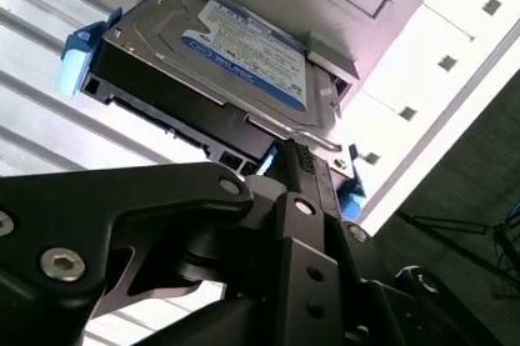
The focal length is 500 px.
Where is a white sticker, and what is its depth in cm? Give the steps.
Pixel: (241, 44)
Edge pixels: (200, 19), (305, 82)
Size in pixels = sqrt((305 - 200)^2 + (82 - 19)^2) = 122 px
Physical size ≈ 5.7 cm
Distance from the camera = focal length * physical size / size in pixels = 500 * 5.7 / 122 = 23.4 cm
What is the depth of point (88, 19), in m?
0.31
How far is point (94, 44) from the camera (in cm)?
16.1
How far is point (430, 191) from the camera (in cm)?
129.5
